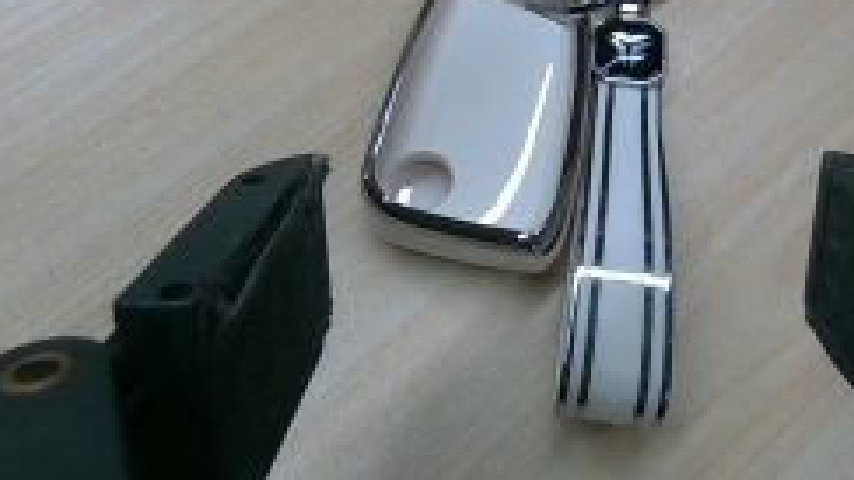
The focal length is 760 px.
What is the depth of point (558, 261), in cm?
15.1
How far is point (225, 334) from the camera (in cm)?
6.8
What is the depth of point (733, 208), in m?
0.158
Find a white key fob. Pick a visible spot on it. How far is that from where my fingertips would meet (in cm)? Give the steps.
Where the fingertips would meet: at (576, 198), depth ≈ 11.4 cm
White key fob: at (470, 159), depth ≈ 15.0 cm
Forward = object depth − fingertip depth = 15.0 − 11.4 = 3.6 cm
Right of the fingertips ≈ -1.8 cm
Down from the fingertips ≈ -0.5 cm
Distance = √(forward² + right² + down²) = √(3.6² + (-1.8)² + (-0.5)²) = 4.1 cm
